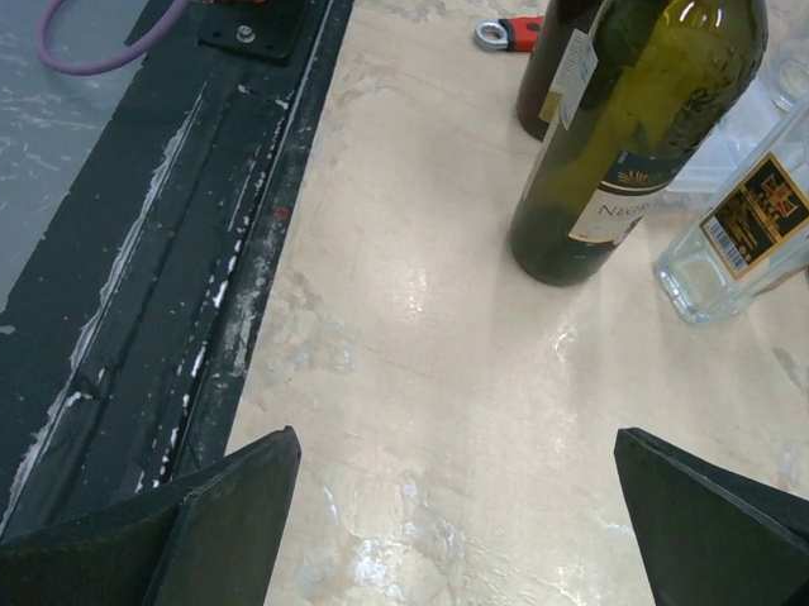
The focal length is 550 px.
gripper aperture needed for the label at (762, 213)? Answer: 1.7 inches.
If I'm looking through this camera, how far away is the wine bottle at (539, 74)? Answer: 16.5 inches.
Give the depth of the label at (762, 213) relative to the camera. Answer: 12.4 inches.
